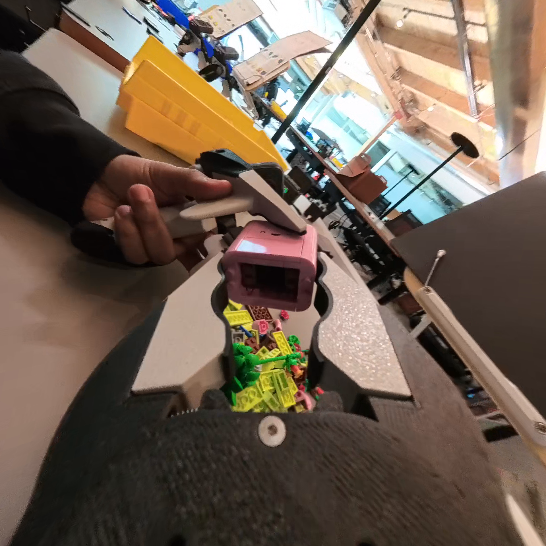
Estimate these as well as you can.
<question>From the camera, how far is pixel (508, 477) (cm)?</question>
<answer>228.6</answer>
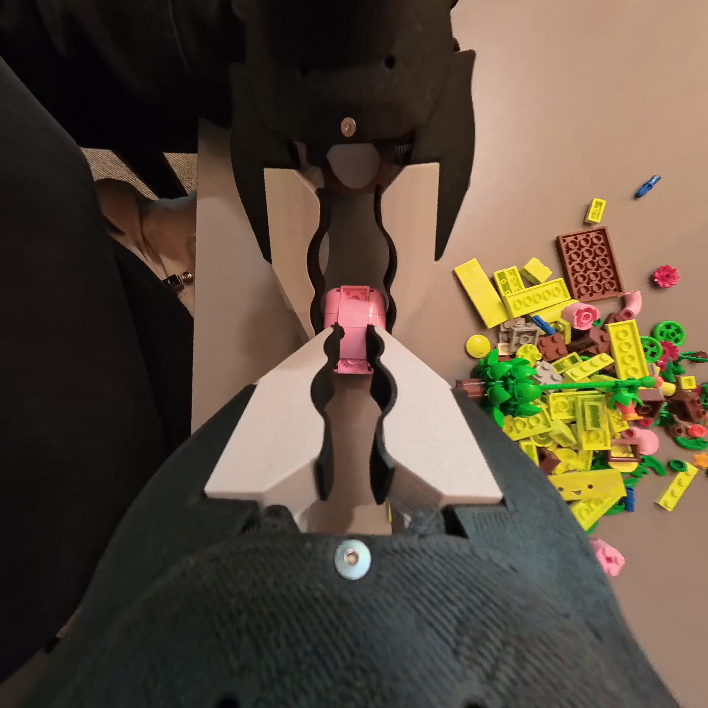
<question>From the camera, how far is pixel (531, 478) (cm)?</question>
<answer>6.7</answer>
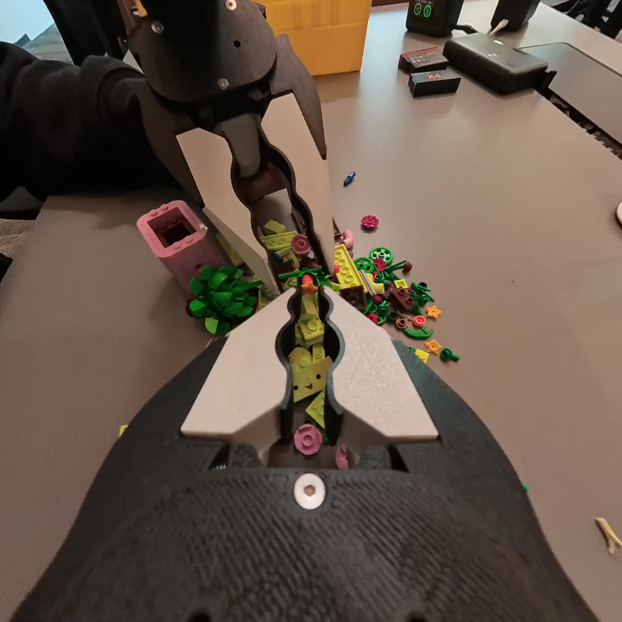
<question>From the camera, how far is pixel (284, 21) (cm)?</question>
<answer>32.7</answer>
